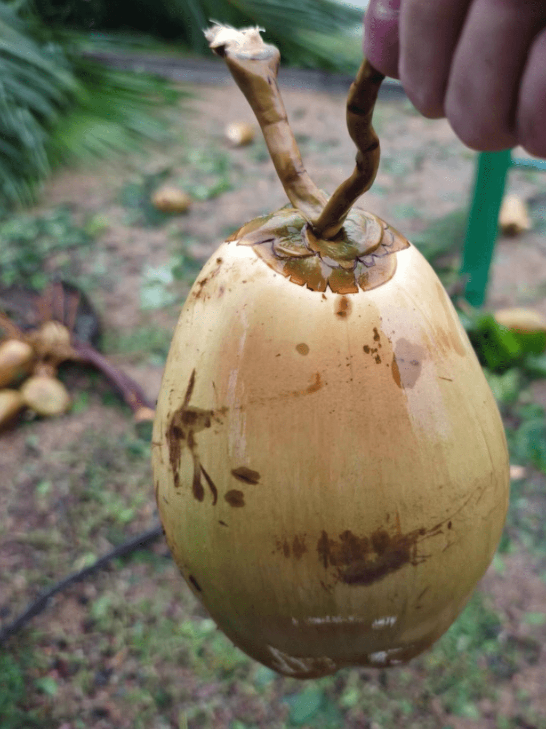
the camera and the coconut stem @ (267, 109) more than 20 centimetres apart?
yep
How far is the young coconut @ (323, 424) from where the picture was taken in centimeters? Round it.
39 centimetres
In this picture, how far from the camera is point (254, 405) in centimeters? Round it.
39 centimetres
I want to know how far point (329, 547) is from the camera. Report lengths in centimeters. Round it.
39 centimetres
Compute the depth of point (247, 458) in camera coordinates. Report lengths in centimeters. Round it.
39 centimetres
